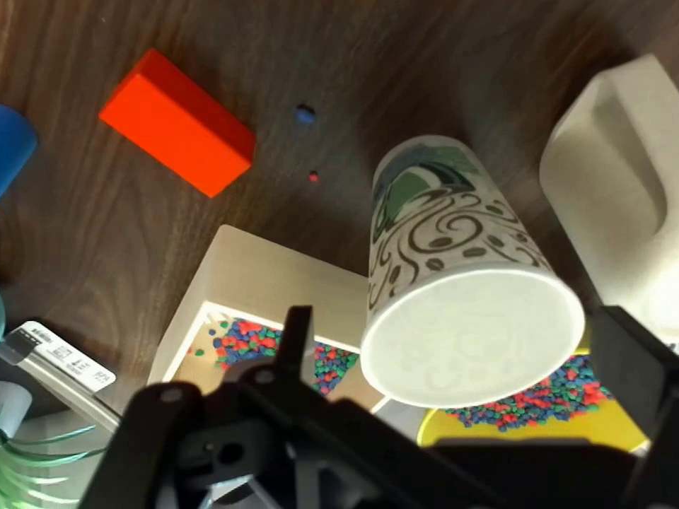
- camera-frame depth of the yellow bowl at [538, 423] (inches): 16.4
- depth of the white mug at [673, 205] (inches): 7.4
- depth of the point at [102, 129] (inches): 10.4
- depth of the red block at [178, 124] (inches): 8.8
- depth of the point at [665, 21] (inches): 9.2
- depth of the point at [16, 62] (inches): 9.5
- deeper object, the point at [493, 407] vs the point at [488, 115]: point at [493, 407]
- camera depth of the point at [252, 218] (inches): 11.7
